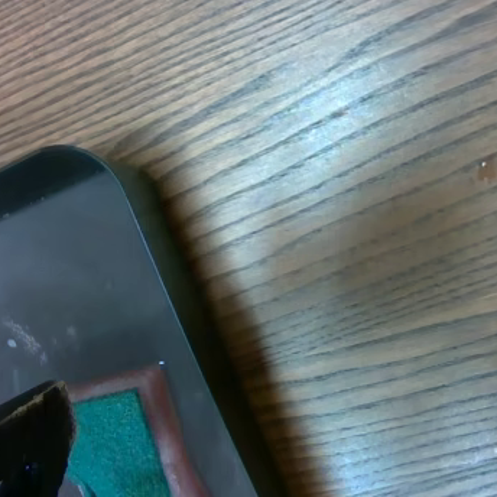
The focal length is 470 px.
horizontal and vertical gripper correction for the green sponge near 114,461 - 8.1 centimeters left, then 10.8 centimeters down.
depth reading for the green sponge near 114,461 - 20.9 centimeters.
